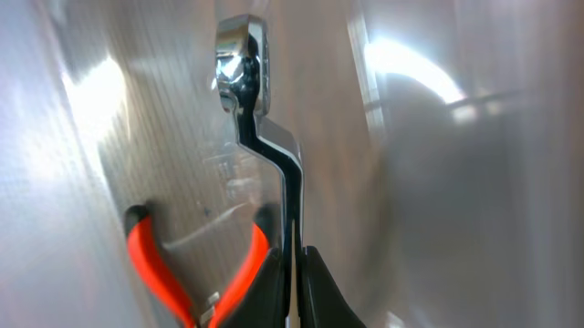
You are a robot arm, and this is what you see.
[request] What depth does the camera see point x=329, y=282 at in centimeters? Digits only.
[reply] 7.2
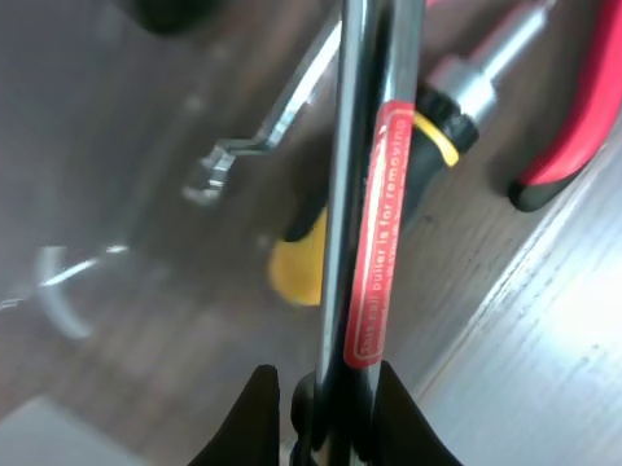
[request] What depth does the camera see point x=47, y=244 at in centimeters? Digits only.
[reply] 16.6
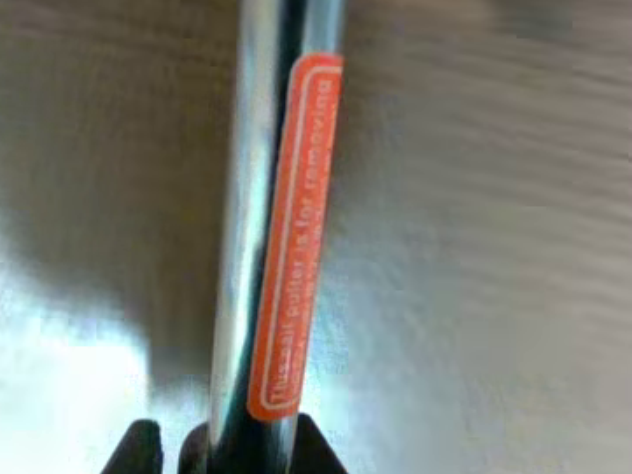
[request] What depth does the camera see the orange label near x=300, y=242 at in centimeters? Digits only.
[reply] 6.8
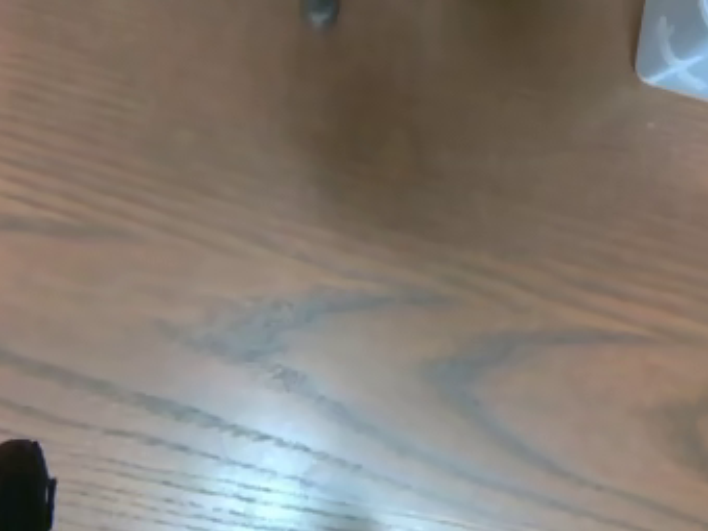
[request] What depth does the camera see point x=352, y=352 at in centimeters? Digits only.
[reply] 31.0
